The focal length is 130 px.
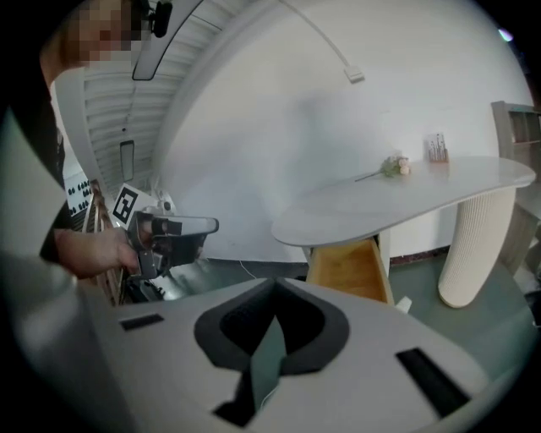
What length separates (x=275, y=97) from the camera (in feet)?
2.27

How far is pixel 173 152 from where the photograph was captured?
1.52 metres

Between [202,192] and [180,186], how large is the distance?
0.66 meters

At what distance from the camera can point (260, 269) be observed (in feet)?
5.05

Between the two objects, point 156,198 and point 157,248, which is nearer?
point 157,248

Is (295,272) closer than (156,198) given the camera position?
Yes

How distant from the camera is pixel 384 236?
36.1cm

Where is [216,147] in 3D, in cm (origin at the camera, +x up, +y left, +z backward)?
(66.0, 55.5, -110.4)

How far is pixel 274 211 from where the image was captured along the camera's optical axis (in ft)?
3.64

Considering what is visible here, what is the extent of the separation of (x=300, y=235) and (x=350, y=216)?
161mm

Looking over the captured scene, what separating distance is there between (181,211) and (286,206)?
2.19 metres

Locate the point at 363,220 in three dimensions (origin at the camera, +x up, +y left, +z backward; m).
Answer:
(-0.014, -0.237, -0.293)

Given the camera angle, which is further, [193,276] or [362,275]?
[193,276]

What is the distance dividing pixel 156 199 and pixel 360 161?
4411 mm

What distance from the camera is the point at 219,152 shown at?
1.12 m

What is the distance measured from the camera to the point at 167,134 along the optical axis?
4.732ft

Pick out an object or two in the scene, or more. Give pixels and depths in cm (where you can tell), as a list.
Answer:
- tabletop [407,199]
- drawer [350,271]: 41.6 cm

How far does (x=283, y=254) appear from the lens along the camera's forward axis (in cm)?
128.9
